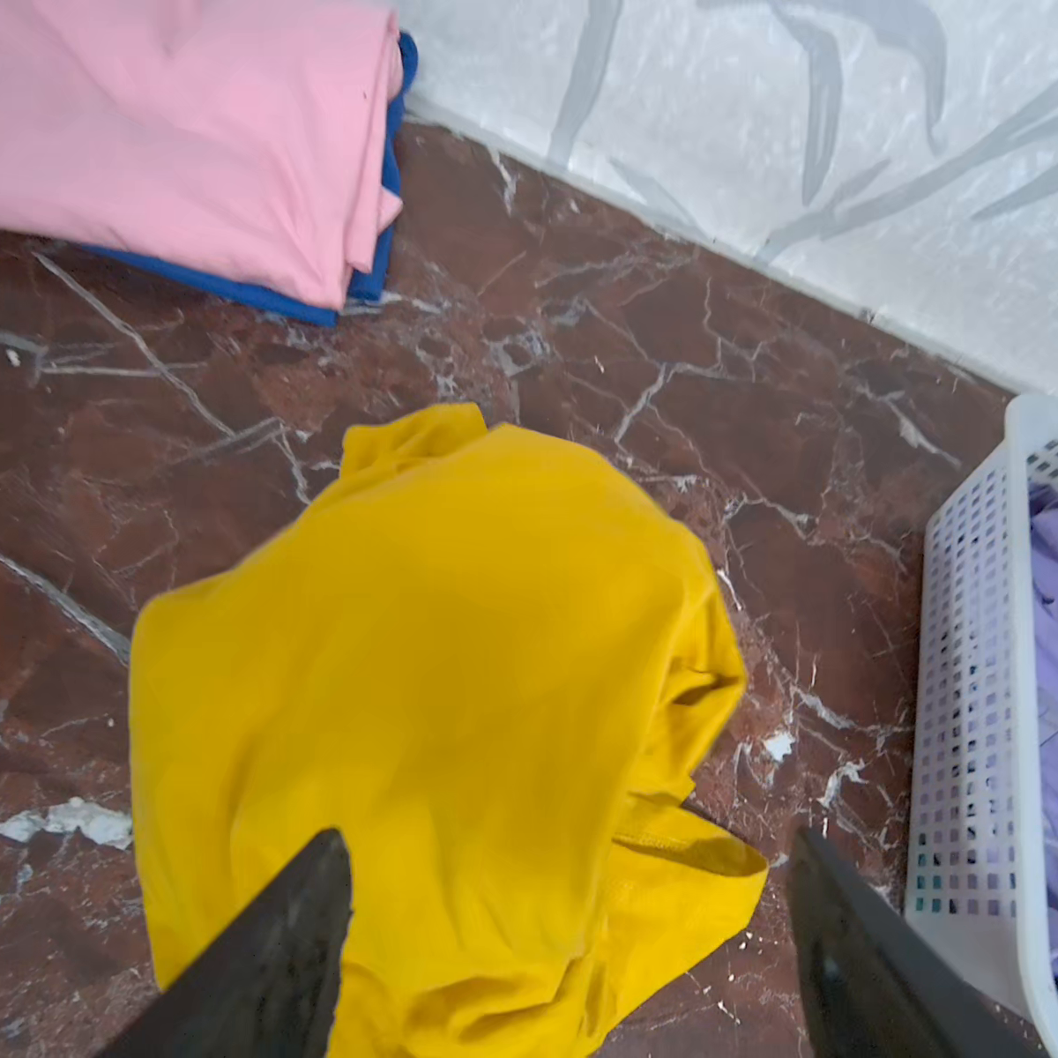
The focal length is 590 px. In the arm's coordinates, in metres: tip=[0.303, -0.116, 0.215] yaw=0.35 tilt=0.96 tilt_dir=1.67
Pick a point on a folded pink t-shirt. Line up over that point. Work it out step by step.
Folded pink t-shirt: at (136, 137)
Spot straight below the gripper: (405, 847)
Offset right in the image ≈ -0.179 m
Offset up in the image ≈ 0.318 m
Image right, in the arm's axes = (cos(yaw), sin(yaw)) = (cos(0.35), sin(0.35)) = (0.939, 0.343)
Image up, in the arm's axes = (-sin(yaw), cos(yaw)) = (-0.343, 0.939)
Move = offset right * image right + offset up * image up = -0.179 * (0.939, 0.343) + 0.318 * (-0.343, 0.939) = (-0.277, 0.237) m
New position = tip + move = (0.303, -0.116) + (-0.277, 0.237) = (0.026, 0.121) m
Length of the move = sqrt((-0.277)^2 + 0.237^2) = 0.365 m
Lined up to begin with (within 0.02 m)? 0.365 >= 0.02, so no
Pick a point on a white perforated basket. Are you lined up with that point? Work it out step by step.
White perforated basket: at (966, 640)
Spot straight below the gripper: (405, 847)
Offset right in the image ≈ 0.304 m
Offset up in the image ≈ 0.099 m
Image right, in the arm's axes = (cos(yaw), sin(yaw)) = (cos(0.35), sin(0.35)) = (0.939, 0.343)
Image up, in the arm's axes = (-sin(yaw), cos(yaw)) = (-0.343, 0.939)
Move = offset right * image right + offset up * image up = 0.304 * (0.939, 0.343) + 0.099 * (-0.343, 0.939) = (0.251, 0.197) m
New position = tip + move = (0.303, -0.116) + (0.251, 0.197) = (0.554, 0.081) m
Length of the move = sqrt(0.251^2 + 0.197^2) = 0.319 m
Lined up (within 0.02 m)? 0.319 >= 0.02, so no
